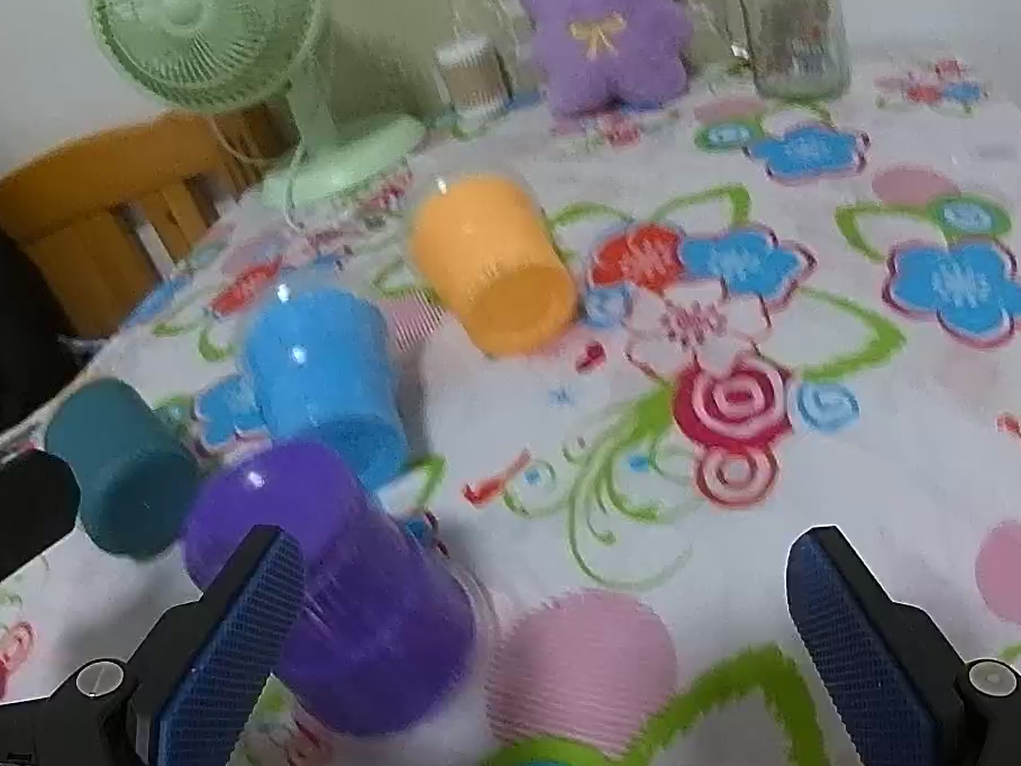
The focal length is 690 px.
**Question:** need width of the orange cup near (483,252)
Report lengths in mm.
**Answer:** Roughly 61 mm

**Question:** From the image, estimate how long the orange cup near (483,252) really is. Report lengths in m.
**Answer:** Roughly 0.093 m

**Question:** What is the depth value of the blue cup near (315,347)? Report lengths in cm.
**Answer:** Roughly 26.7 cm

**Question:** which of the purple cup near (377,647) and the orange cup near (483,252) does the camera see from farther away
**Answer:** The orange cup

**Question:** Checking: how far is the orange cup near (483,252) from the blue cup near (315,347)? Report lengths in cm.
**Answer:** Roughly 8.5 cm

